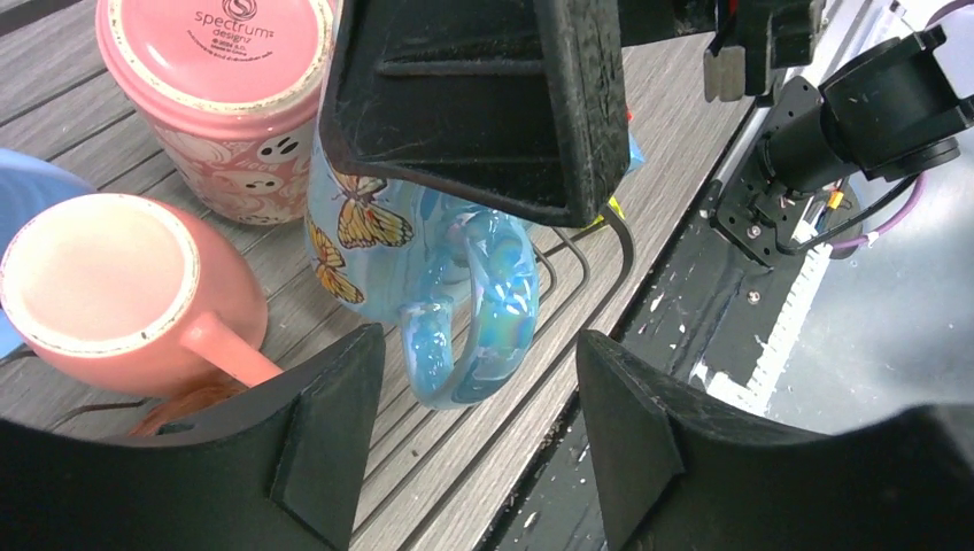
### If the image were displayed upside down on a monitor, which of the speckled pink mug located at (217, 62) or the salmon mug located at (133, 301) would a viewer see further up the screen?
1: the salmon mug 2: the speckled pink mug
1

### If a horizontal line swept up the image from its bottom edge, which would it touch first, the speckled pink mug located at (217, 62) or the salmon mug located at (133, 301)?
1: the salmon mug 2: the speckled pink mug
1

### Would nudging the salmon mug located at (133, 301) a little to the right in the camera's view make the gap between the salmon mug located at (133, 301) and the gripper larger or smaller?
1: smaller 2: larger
1

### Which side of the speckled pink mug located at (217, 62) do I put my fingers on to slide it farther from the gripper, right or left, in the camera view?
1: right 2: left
1

